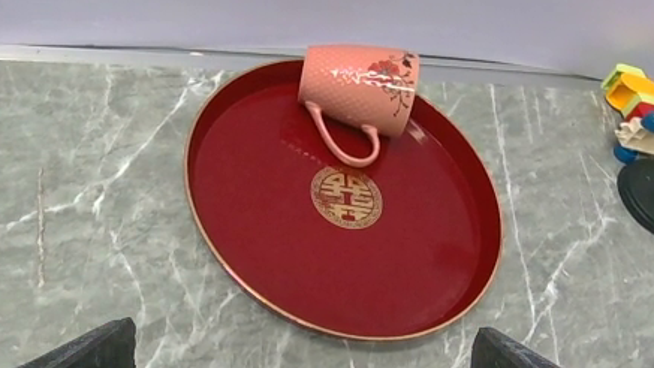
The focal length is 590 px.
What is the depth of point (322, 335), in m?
0.48
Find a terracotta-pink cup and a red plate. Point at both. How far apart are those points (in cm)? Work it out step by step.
Terracotta-pink cup: at (355, 84), depth ~ 53.1 cm
Red plate: at (382, 252), depth ~ 53.1 cm
Gap across the image ~ 15.4 cm
Depth gap = 53.1 - 53.1 = 0.0 cm
Distance = sqrt(gap across the image**2 + depth gap**2) = sqrt(15.4**2 + 0.0**2) = 15.4 cm
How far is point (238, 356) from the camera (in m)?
0.45
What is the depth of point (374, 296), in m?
0.51
